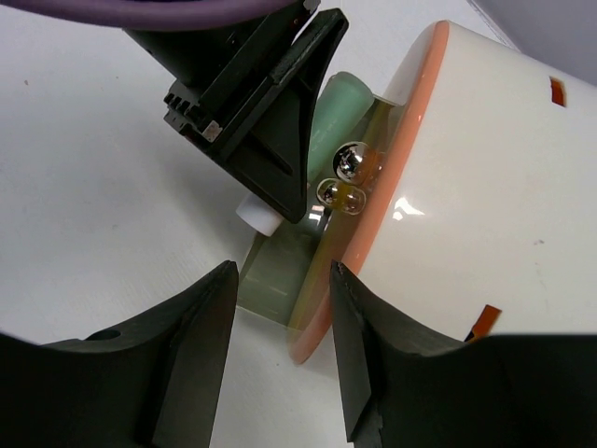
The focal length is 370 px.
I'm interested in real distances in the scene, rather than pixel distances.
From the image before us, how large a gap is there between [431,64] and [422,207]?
0.213 feet

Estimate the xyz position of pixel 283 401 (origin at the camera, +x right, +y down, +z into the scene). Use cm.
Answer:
(-1.6, 17.4, 36.7)

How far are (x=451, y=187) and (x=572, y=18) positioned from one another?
0.394 metres

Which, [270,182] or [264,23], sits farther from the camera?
[270,182]

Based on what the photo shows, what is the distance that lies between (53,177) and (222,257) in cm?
20.5

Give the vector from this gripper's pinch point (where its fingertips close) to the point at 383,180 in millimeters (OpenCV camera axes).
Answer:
(41, -36, -2)

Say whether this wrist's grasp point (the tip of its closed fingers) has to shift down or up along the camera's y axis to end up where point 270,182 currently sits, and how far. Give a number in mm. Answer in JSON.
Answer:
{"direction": "up", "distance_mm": 44}

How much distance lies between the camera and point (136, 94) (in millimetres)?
412

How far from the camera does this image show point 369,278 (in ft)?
0.488

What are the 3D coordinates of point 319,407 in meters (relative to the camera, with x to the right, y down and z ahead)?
(0.021, 0.179, 0.367)

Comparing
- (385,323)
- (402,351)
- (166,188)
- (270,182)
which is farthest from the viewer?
(166,188)

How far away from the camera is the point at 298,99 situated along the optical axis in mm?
200

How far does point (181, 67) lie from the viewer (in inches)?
7.03

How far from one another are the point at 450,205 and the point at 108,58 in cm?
43.4

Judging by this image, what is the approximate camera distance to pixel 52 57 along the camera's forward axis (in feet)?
1.363

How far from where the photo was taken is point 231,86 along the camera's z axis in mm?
171

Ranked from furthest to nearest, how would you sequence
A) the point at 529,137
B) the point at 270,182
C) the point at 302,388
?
1. the point at 302,388
2. the point at 270,182
3. the point at 529,137

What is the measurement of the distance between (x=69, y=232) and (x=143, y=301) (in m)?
0.110

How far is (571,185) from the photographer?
5.83 inches

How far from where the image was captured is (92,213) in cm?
39.0

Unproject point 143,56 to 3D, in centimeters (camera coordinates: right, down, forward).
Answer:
(-18.0, -20.0, 41.9)

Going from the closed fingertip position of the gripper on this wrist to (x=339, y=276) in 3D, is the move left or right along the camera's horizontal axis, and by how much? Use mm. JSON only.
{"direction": "right", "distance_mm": 20}

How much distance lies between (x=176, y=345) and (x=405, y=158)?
4.35 inches

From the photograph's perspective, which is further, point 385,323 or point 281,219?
point 281,219

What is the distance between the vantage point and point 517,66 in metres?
0.165

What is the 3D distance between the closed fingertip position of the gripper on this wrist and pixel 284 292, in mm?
150

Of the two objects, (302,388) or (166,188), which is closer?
(302,388)
